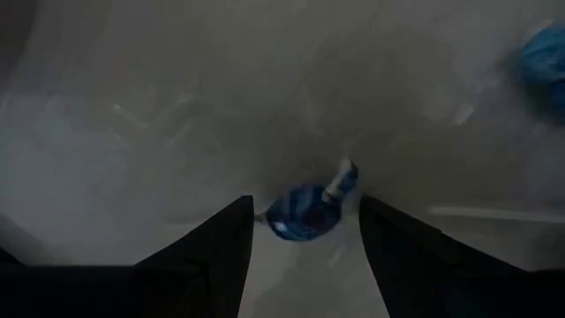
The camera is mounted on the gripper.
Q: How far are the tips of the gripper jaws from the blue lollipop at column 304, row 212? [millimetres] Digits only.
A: 4
